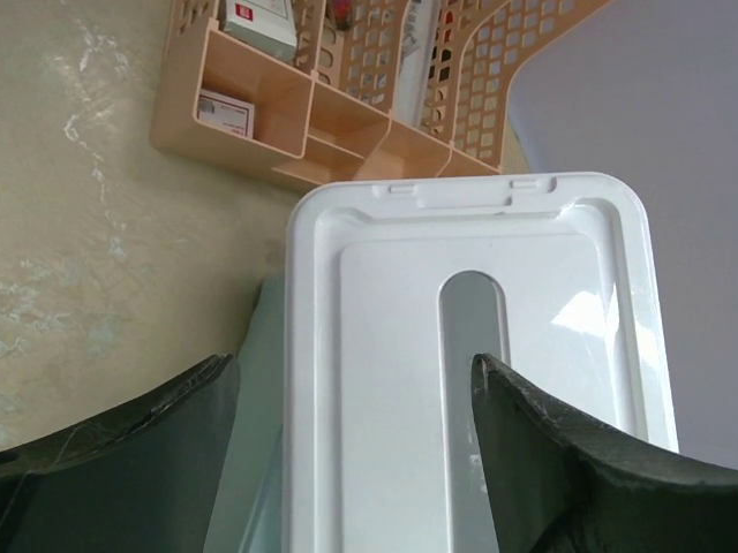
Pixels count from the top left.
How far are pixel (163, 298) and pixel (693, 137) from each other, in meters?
Around 0.61 meters, point to point.
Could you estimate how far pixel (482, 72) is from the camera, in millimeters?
Estimated at 556 millimeters.
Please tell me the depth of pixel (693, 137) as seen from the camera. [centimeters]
It's roughly 58 centimeters from the lens.
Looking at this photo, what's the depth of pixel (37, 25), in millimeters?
About 334 millimeters from the camera.
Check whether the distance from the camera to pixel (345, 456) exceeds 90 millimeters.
yes
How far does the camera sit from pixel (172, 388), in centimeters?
It's 11 centimeters away.
